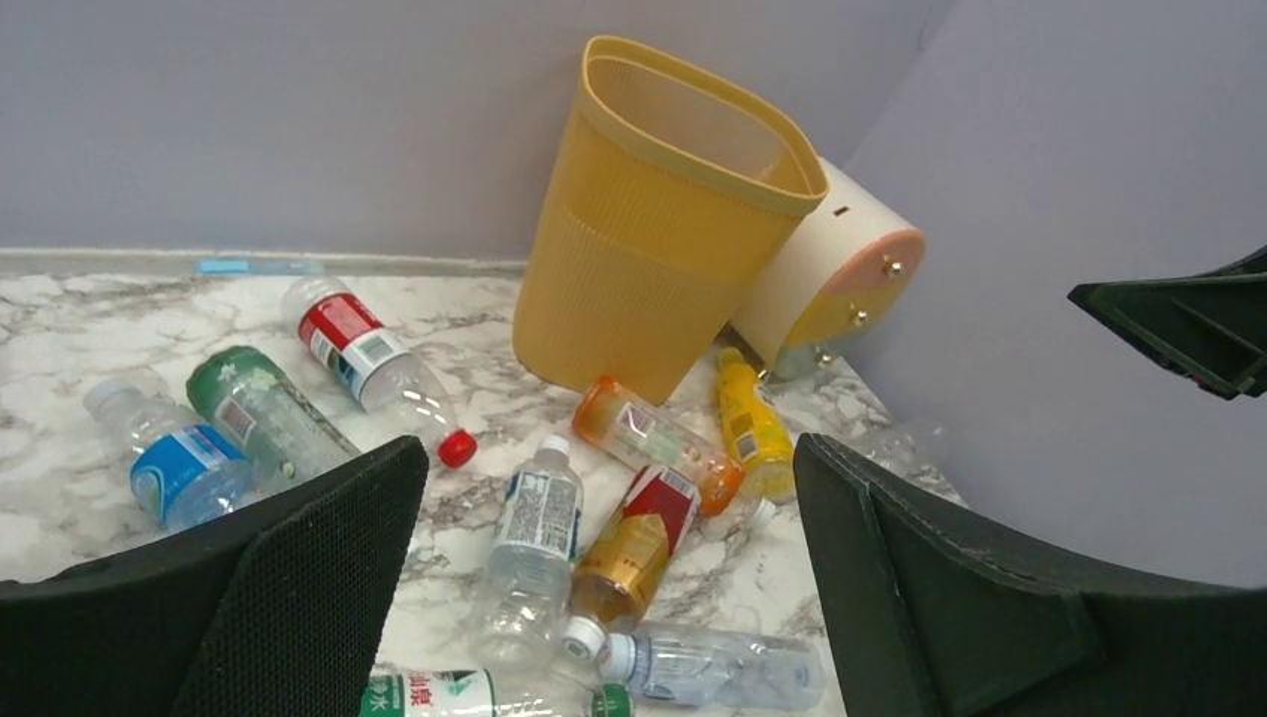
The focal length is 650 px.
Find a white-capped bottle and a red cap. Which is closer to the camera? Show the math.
White-capped bottle: pixel (520, 593), depth: about 46.4 cm
Red cap: pixel (459, 447), depth: about 54.5 cm
Depths: 46.4 < 54.5
Answer: white-capped bottle
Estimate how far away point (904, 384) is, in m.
0.967
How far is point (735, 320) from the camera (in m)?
0.831
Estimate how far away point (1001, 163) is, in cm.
83.5
